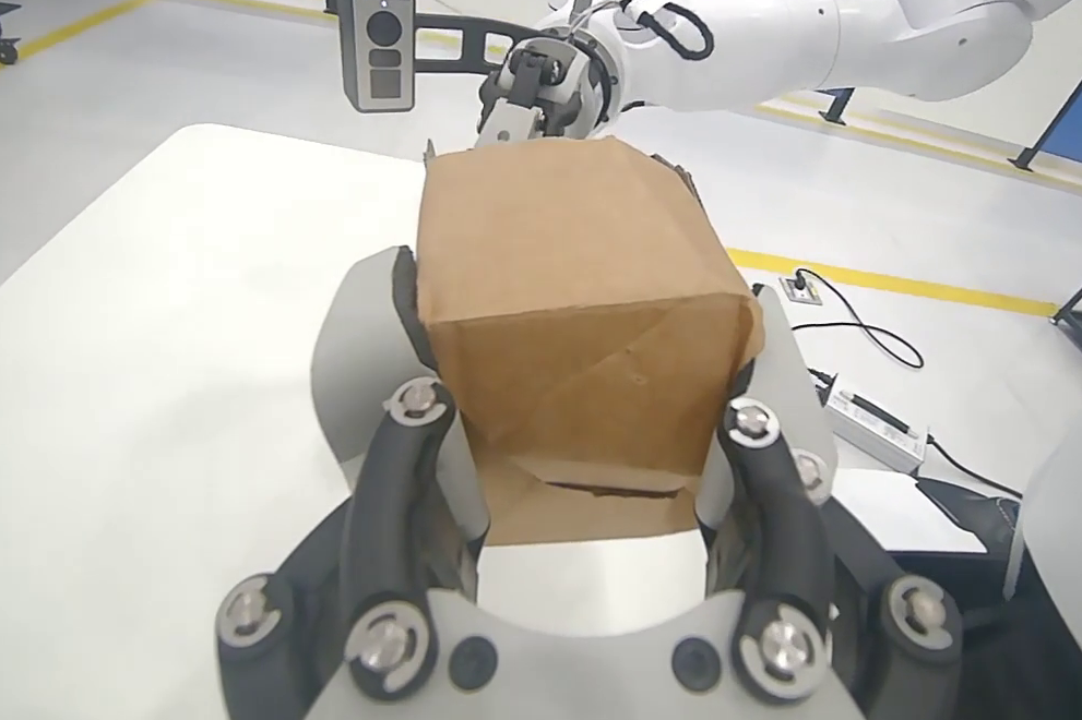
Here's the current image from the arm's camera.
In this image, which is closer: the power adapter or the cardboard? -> the cardboard
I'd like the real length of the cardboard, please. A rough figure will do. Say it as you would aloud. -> ten centimetres
